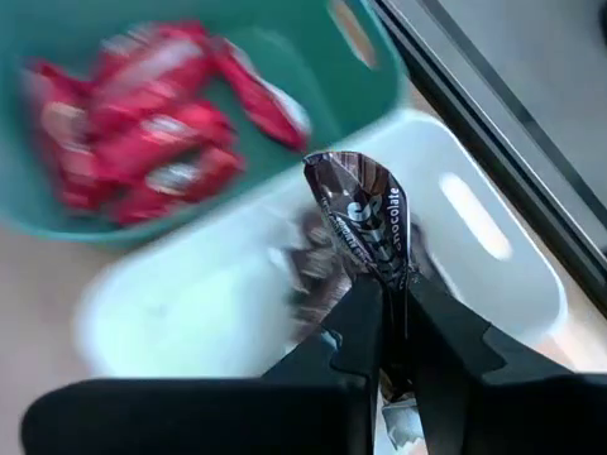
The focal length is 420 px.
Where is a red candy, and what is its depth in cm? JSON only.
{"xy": [194, 125], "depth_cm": 24.1}
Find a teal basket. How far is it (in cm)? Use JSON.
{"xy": [315, 43], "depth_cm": 28.3}
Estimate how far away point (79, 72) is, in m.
0.244
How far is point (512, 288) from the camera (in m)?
0.233
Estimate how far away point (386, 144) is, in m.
0.224
